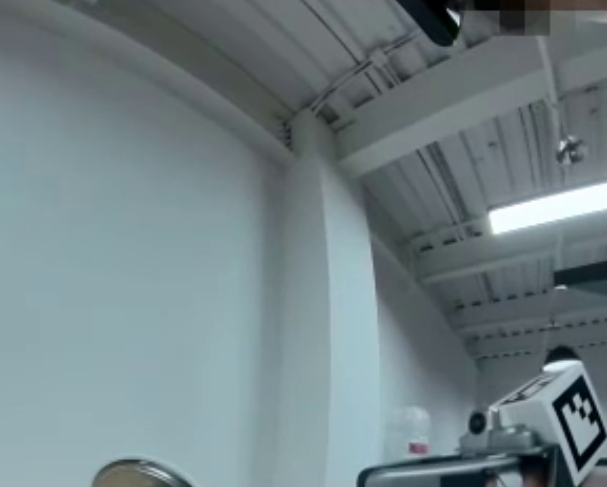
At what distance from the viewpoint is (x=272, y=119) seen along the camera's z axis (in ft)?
6.08

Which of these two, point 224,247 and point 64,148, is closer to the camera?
point 64,148

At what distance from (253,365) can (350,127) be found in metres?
1.60

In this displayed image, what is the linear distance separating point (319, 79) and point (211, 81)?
75.9 cm

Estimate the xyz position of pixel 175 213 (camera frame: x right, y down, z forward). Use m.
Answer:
(-0.452, -0.126, 1.142)

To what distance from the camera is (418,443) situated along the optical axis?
159.8 cm

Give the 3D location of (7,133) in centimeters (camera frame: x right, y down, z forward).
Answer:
(-83.7, -42.2, 72.4)

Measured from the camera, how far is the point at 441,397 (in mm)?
3213

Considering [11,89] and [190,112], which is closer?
[11,89]

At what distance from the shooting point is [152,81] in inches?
51.98

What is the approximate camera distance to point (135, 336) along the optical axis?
0.84m

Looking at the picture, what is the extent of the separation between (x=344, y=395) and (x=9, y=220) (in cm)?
137.2

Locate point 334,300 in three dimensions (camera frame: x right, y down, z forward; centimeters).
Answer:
(13.6, 23.9, 143.7)

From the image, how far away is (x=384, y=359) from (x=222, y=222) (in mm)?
1577

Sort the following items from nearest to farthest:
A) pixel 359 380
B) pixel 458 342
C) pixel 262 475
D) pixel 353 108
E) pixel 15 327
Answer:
pixel 15 327 → pixel 262 475 → pixel 359 380 → pixel 353 108 → pixel 458 342

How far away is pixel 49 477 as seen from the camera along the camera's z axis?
469 millimetres

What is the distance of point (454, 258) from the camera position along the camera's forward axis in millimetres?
3306

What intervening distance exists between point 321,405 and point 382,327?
48.08 inches

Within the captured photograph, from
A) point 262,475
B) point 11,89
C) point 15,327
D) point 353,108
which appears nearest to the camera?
point 15,327

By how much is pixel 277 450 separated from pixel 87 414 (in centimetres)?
84.2

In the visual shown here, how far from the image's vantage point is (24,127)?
0.78 metres

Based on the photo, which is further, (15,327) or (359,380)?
(359,380)

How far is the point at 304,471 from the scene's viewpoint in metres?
1.10
